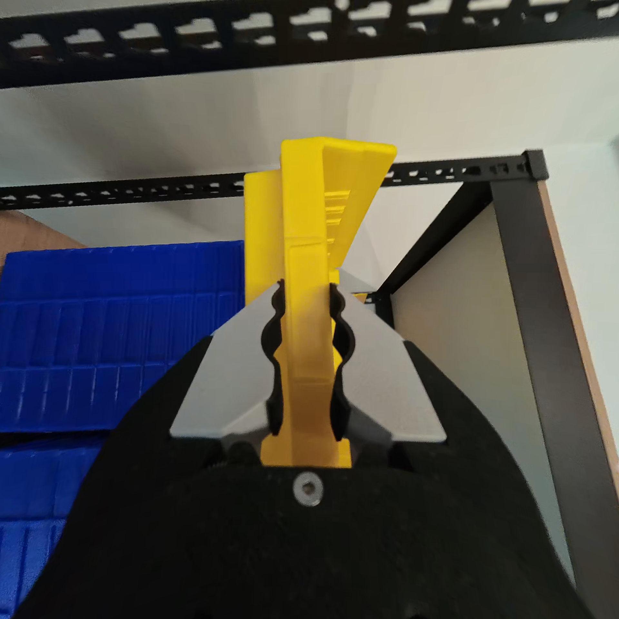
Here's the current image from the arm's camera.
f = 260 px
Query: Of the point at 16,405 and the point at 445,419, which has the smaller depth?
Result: point at 445,419
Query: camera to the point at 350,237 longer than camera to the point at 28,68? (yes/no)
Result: yes
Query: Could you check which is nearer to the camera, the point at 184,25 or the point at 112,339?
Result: point at 184,25
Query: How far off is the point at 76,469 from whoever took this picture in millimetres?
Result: 260
